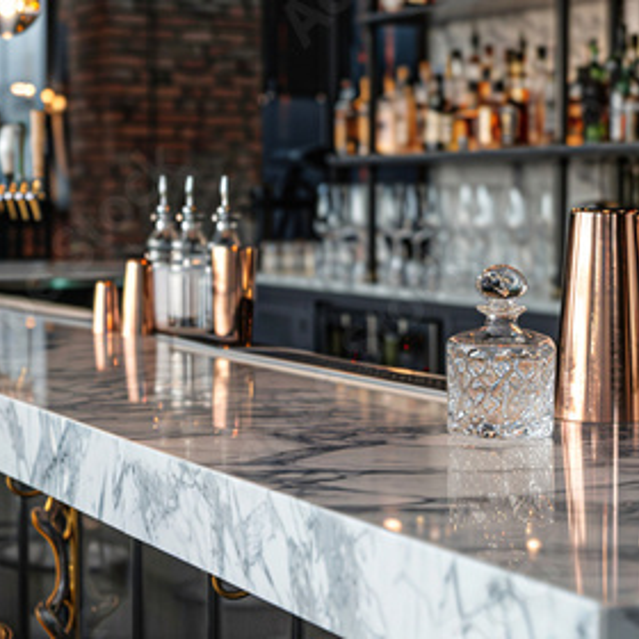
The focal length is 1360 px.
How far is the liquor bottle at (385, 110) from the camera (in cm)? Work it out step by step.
Opposite edges: (385, 76), (386, 154)
Physical span ≈ 26.7 cm
Span in the image = √((386 - 385)² + (154 - 76)²) = 78 px
Distance from the camera = focal length · physical span / span in the image = 1360 · 26.7 / 78 = 465.5 cm
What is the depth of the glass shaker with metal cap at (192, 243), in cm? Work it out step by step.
Opposite edges: (190, 175), (189, 329)
Physical span ≈ 24.7 cm
Span in the image = √((190 - 189)² + (329 - 175)²) = 154 px
Distance from the camera = focal length · physical span / span in the image = 1360 · 24.7 / 154 = 218.1 cm
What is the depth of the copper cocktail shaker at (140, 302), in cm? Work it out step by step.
Opposite edges: (138, 258), (138, 336)
Physical span ≈ 12.9 cm
Span in the image = 336 - 258 = 78 px
Distance from the camera = focal length · physical span / span in the image = 1360 · 12.9 / 78 = 224.9 cm
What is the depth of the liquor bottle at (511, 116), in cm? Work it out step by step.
Opposite edges: (506, 86), (506, 146)
Physical span ≈ 18.2 cm
Span in the image = 146 - 86 = 60 px
Distance from the camera = focal length · physical span / span in the image = 1360 · 18.2 / 60 = 412.5 cm
